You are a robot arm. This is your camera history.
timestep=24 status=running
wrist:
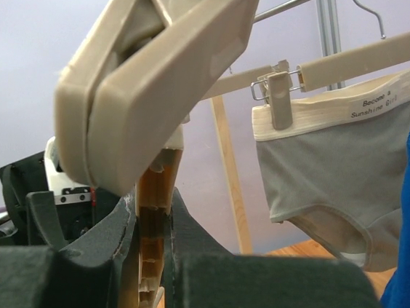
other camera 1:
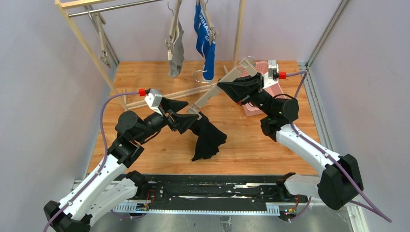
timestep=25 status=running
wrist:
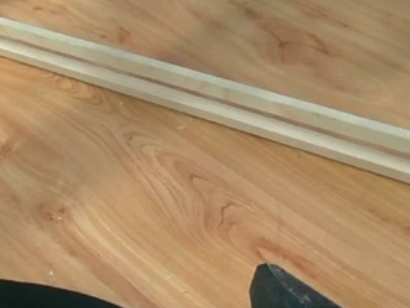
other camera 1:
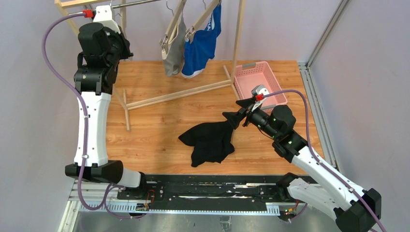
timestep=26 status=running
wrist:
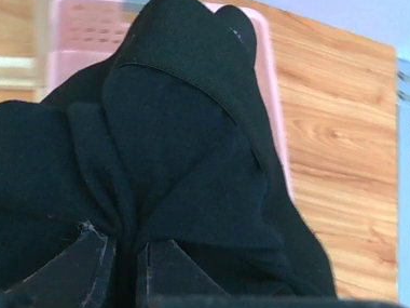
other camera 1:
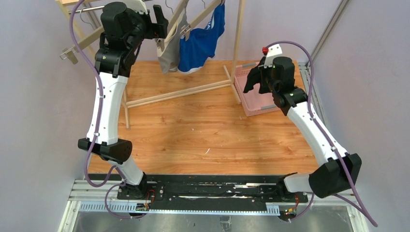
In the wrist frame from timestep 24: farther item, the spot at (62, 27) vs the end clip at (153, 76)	the spot at (62, 27)
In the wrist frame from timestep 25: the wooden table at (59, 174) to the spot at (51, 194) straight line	2.2 cm
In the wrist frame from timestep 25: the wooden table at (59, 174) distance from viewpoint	52.5 cm
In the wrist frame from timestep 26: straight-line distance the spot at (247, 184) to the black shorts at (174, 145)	2.3 cm
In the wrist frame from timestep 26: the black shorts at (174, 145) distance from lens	12.9 cm
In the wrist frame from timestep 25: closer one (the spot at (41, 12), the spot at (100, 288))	the spot at (100, 288)
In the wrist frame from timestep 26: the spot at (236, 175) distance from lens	12.8 cm
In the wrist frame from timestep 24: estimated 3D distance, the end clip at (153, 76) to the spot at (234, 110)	75.1 cm
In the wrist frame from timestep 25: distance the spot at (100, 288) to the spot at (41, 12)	35.6 cm
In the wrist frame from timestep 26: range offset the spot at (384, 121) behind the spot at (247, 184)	45.6 cm
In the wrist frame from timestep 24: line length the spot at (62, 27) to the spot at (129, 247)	73.0 cm
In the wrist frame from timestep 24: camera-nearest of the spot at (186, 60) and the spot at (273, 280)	the spot at (273, 280)
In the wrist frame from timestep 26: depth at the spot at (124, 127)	12.7 cm
